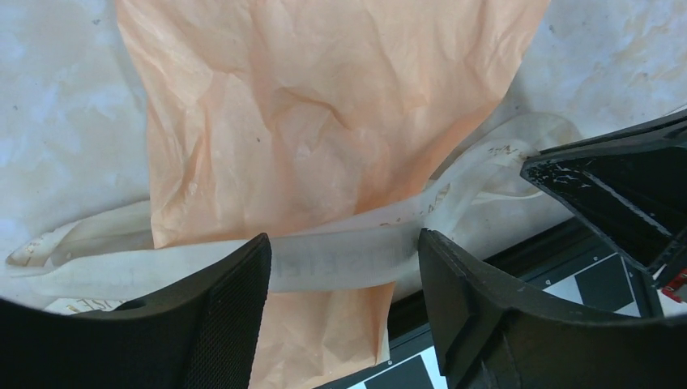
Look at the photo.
**Question:** What is the true 3D distance from the surface at (664, 230) to the surface at (382, 120) (millimetres)? No need to be exact.
**Answer:** 136

**Question:** What is the true 3D distance from the surface at (116, 374) to the surface at (665, 301) (millimetres)? No need to be exact.
**Answer:** 303

**Question:** What is the true 3D distance from the surface at (287, 300) to the surface at (482, 44) (millimetres)? No need to be exact.
**Answer:** 130

**Question:** Does the surface at (664, 230) lie farther from the camera than the surface at (116, 374)? Reply YES or NO.
**Answer:** YES.

